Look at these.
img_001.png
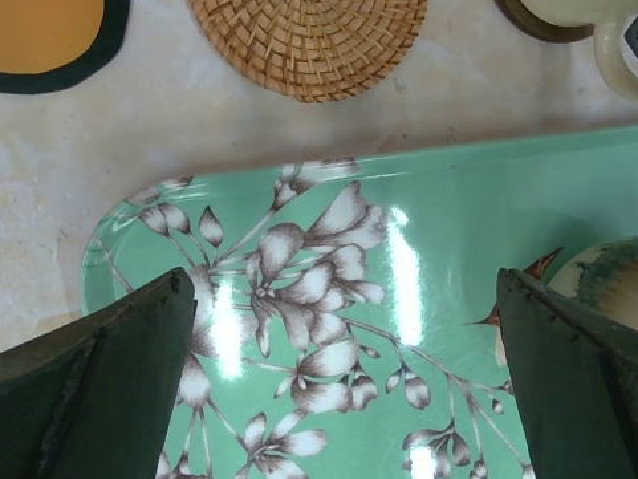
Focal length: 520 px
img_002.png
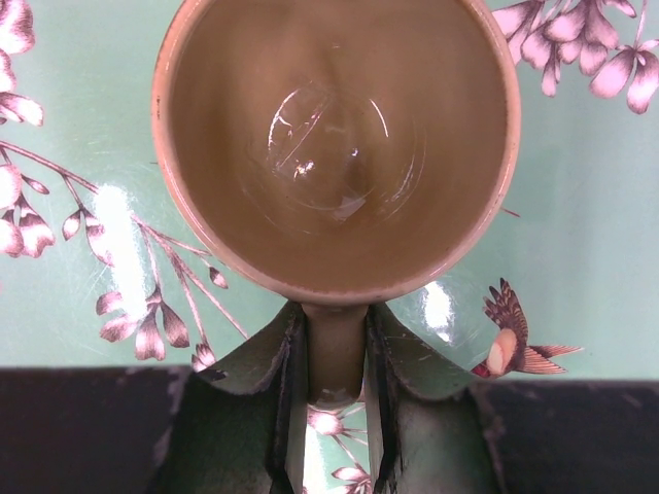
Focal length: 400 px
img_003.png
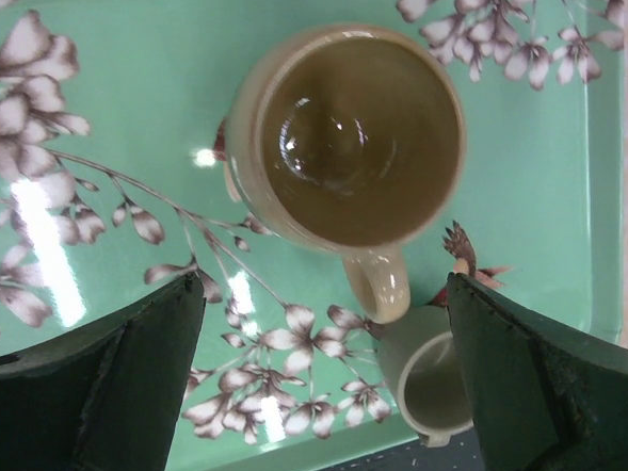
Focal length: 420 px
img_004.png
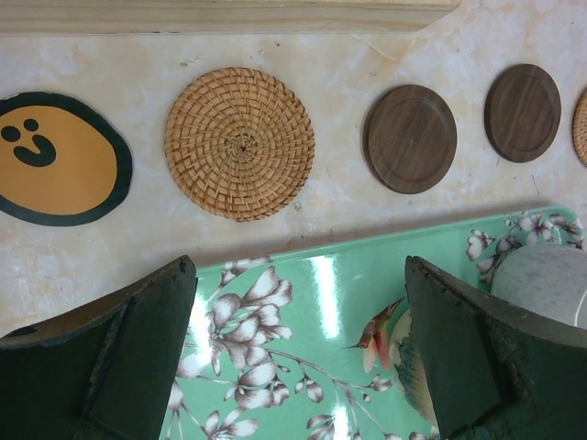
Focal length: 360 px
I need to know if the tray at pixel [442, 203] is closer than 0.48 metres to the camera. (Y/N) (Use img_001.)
Y.
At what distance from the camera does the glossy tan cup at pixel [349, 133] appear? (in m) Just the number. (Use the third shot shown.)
0.229
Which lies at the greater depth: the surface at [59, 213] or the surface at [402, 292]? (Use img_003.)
surface at [59, 213]
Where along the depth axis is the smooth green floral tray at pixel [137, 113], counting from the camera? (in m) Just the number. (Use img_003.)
0.220
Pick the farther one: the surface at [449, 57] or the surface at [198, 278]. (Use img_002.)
surface at [198, 278]
